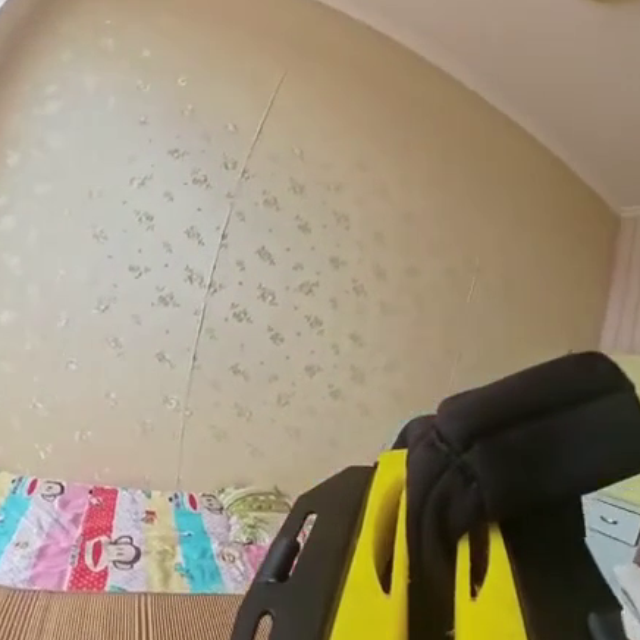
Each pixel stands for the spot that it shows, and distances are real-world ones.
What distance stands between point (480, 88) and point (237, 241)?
1984 mm

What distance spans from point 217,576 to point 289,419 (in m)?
0.978

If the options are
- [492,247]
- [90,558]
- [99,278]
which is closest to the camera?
[90,558]

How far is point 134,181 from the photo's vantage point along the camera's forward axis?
6.304 feet

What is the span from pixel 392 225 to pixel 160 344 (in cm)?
134.2

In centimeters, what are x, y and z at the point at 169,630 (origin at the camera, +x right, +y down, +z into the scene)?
(-42.6, 70.3, 81.5)

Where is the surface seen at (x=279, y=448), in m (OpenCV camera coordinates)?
(-0.216, 0.619, 2.017)

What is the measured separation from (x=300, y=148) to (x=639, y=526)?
9.266ft

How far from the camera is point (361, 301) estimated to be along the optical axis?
224.3cm

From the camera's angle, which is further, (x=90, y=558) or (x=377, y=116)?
(x=377, y=116)

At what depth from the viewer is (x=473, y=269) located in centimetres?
251.0

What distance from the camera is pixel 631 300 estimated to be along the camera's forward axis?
2.737 metres

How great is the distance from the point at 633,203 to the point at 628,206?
6.2 centimetres

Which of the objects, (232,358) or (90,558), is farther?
(232,358)

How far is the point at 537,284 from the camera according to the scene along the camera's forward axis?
2692 millimetres

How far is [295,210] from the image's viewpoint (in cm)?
216.6

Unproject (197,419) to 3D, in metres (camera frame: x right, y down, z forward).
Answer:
(-0.584, 0.427, 1.909)

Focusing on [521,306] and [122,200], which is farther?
[521,306]

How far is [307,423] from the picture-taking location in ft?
6.816

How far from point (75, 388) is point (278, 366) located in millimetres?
954

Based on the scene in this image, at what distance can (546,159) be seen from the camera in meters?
2.823

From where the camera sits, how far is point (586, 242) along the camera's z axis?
2917mm

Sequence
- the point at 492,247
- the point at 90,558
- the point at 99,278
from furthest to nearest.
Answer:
the point at 492,247
the point at 99,278
the point at 90,558
